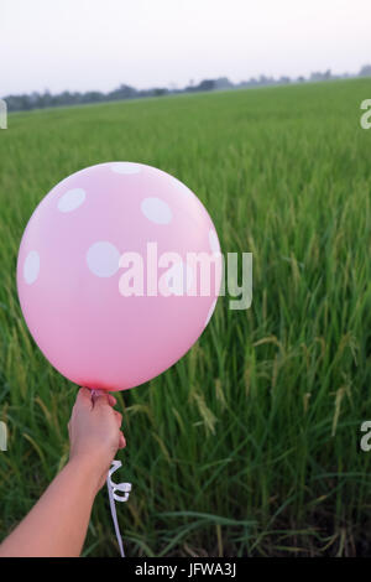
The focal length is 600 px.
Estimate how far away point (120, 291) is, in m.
0.74
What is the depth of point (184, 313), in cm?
78.8
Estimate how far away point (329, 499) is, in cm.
109.0
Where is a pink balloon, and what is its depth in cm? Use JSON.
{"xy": [99, 279], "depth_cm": 73.6}
